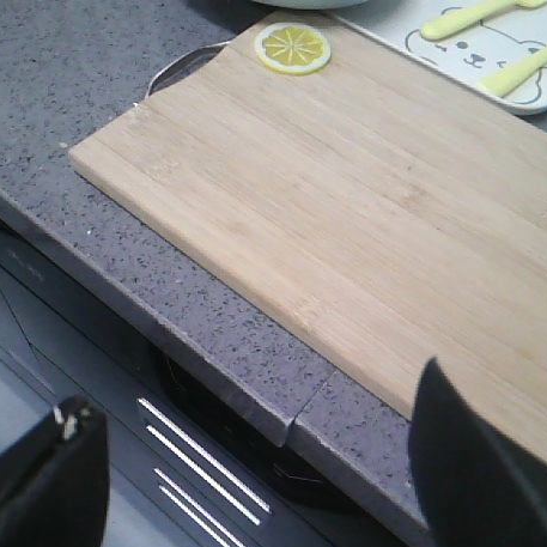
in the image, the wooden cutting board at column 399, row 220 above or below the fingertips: above
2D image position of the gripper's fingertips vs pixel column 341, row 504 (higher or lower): higher
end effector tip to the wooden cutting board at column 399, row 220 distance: 27 cm
